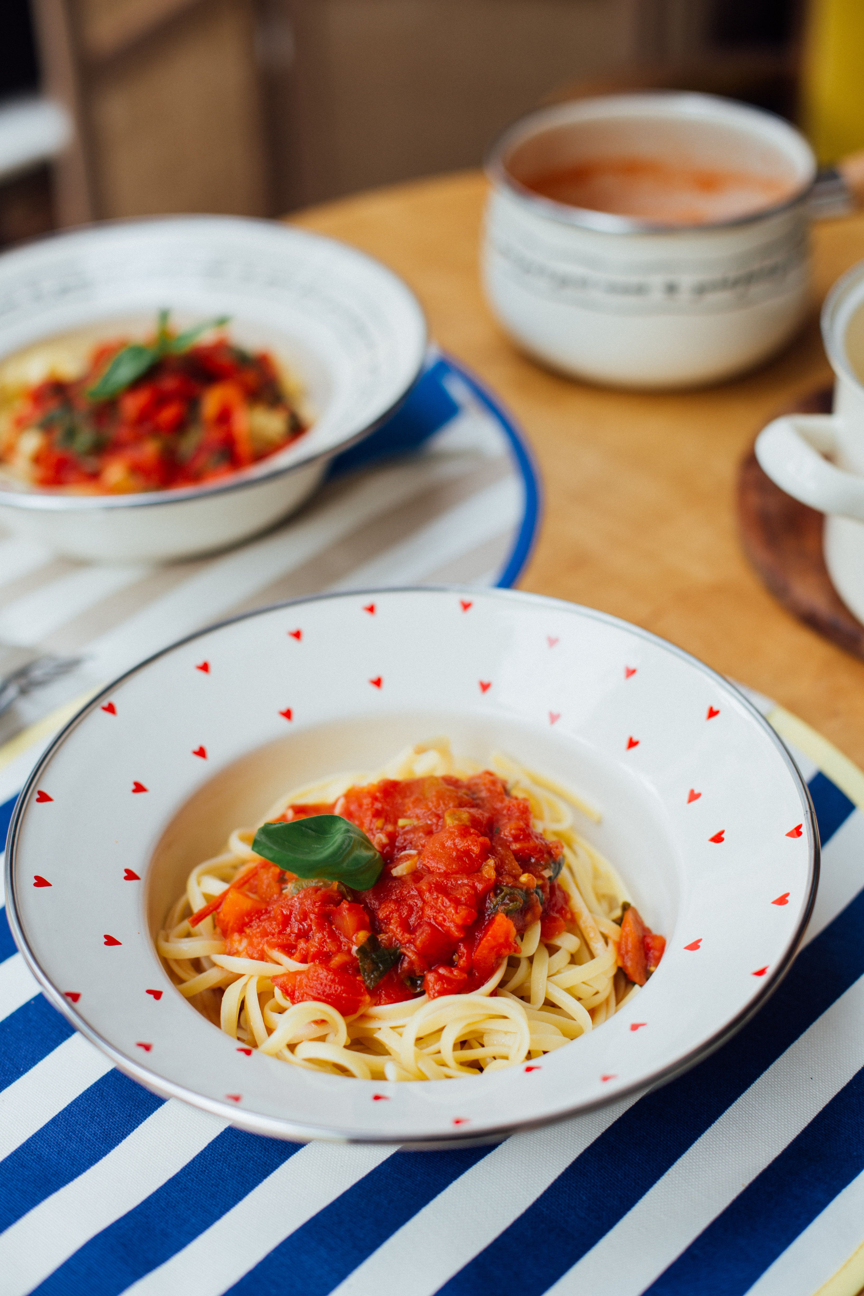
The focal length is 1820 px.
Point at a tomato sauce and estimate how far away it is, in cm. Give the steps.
Position in the image: (413, 897)
Opposite edges: (232, 954), (558, 843)
Apparent span = √((558 − 232)² + (954 − 843)²) = 344 px
Physical span ≈ 10.4 cm
Depth = focal length × physical span ÷ apparent span = 1820 × 10.4 ÷ 344 = 55.0 cm
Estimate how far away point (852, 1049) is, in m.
0.526
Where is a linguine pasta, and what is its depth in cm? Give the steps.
Position in the image: (417, 1023)
Opposite edges: (176, 984), (619, 937)
Apparent span = √((619 − 176)² + (984 − 937)²) = 445 px
Physical span ≈ 13.4 cm
Depth = focal length × physical span ÷ apparent span = 1820 × 13.4 ÷ 445 = 54.8 cm
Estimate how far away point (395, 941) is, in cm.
54.3
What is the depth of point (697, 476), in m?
0.757
